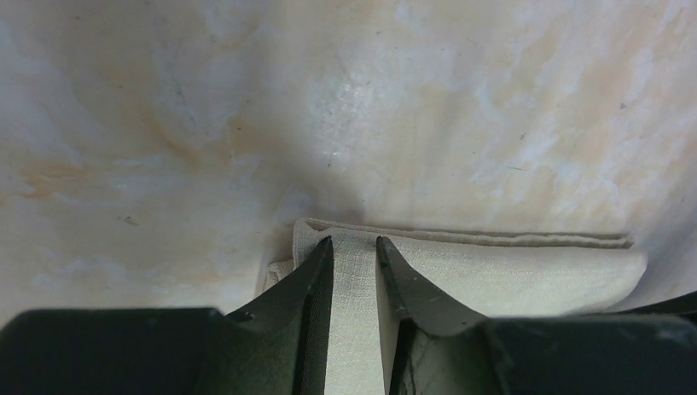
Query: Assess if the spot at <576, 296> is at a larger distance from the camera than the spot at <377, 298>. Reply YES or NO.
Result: YES
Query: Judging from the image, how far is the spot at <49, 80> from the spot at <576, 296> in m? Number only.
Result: 0.290
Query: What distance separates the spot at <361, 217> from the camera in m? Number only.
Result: 0.155
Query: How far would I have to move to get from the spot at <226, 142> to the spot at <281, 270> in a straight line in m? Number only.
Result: 0.057
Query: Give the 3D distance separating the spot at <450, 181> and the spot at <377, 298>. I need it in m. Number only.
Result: 0.061
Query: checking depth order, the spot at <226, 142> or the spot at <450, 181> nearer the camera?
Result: spot at <226, 142>
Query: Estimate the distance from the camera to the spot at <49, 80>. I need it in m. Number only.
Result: 0.095
